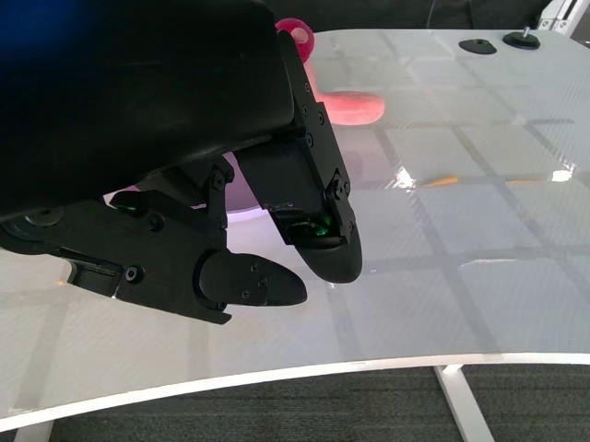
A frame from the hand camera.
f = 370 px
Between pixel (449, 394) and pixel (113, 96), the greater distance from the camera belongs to pixel (449, 394).
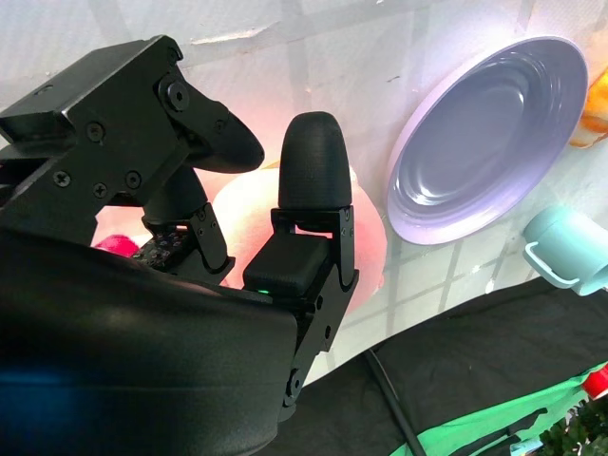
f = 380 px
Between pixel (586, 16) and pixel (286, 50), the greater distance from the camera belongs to pixel (586, 16).
